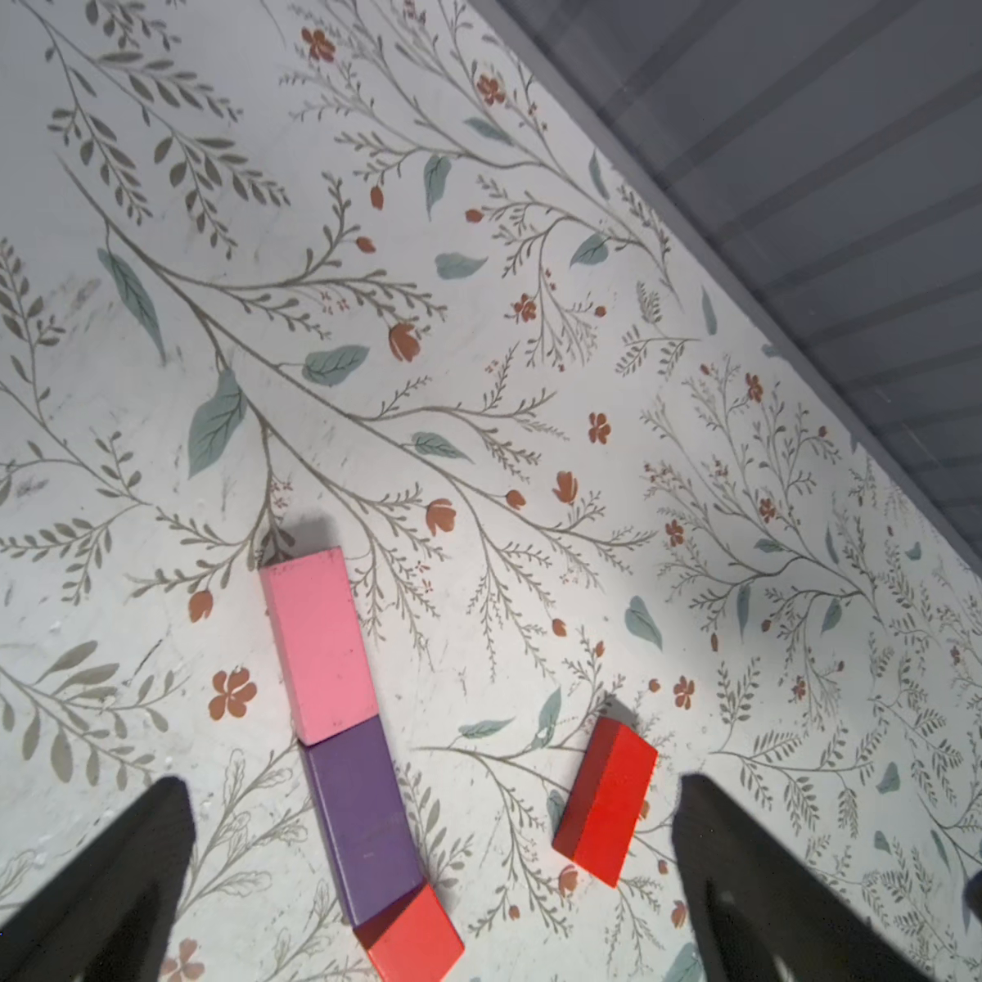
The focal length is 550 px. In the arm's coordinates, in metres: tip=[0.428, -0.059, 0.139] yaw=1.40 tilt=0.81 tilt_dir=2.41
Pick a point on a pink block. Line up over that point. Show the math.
Pink block: pixel (312, 611)
Where the gripper would land: (267, 698)
Error right in the image ≈ 0.011 m
Error up in the image ≈ 0.029 m
Image right, in the arm's axes = (cos(yaw), sin(yaw)) = (cos(1.40), sin(1.40)) = (0.170, 0.985)
Image up, in the arm's axes = (-sin(yaw), cos(yaw)) = (-0.985, 0.170)
Move = error right × image right + error up × image up = 0.011 × (0.170, 0.985) + 0.029 × (-0.985, 0.170) = (-0.027, 0.016) m
New position = tip + move = (0.428, -0.059) + (-0.027, 0.016) = (0.401, -0.043) m
Length of the move = √((-0.027)² + 0.016²) = 0.031 m
Lined up before moving (within 0.02 m)? 0.031 ≥ 0.02, so no
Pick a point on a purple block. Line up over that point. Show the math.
Purple block: pixel (361, 809)
Where the gripper would land: (267, 698)
Error right in the image ≈ 0.031 m
Error up in the image ≈ -0.035 m
Image right, in the arm's axes = (cos(yaw), sin(yaw)) = (cos(1.40), sin(1.40)) = (0.170, 0.985)
Image up, in the arm's axes = (-sin(yaw), cos(yaw)) = (-0.985, 0.170)
Move = error right × image right + error up × image up = 0.031 × (0.170, 0.985) + (-0.035) × (-0.985, 0.170) = (0.040, 0.025) m
New position = tip + move = (0.428, -0.059) + (0.040, 0.025) = (0.468, -0.034) m
Length of the move = √(0.040² + 0.025²) = 0.047 m
Lined up before moving (within 0.02 m)? 0.047 ≥ 0.02, so no
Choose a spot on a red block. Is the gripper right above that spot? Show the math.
Red block: pixel (618, 762)
Where the gripper would land: (267, 698)
Error right in the image ≈ 0.156 m
Error up in the image ≈ -0.035 m
Image right, in the arm's axes = (cos(yaw), sin(yaw)) = (cos(1.40), sin(1.40)) = (0.170, 0.985)
Image up, in the arm's axes = (-sin(yaw), cos(yaw)) = (-0.985, 0.170)
Move = error right × image right + error up × image up = 0.156 × (0.170, 0.985) + (-0.035) × (-0.985, 0.170) = (0.061, 0.148) m
New position = tip + move = (0.428, -0.059) + (0.061, 0.148) = (0.489, 0.089) m
Length of the move = √(0.061² + 0.148²) = 0.160 m
Lined up (within 0.02 m)? 0.160 ≥ 0.02, so no
